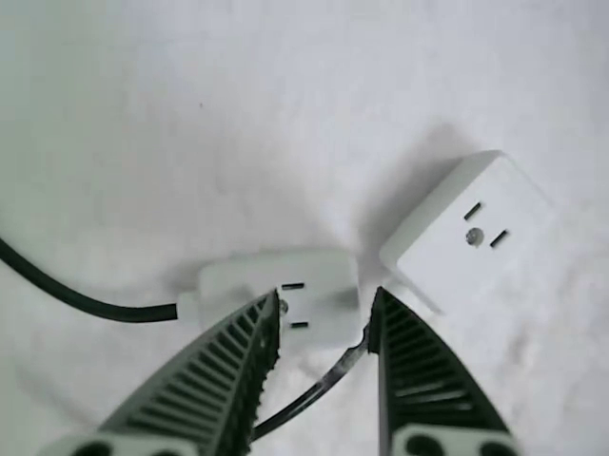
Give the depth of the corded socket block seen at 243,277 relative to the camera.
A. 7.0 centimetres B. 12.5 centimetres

B

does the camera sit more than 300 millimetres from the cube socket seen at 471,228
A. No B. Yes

A

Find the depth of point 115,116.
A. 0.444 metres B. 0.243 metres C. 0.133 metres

C

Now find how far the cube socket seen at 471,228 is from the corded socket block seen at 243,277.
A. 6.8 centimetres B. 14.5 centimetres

A

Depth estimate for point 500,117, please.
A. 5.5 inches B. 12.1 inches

A

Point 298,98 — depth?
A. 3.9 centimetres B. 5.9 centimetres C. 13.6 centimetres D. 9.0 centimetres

C

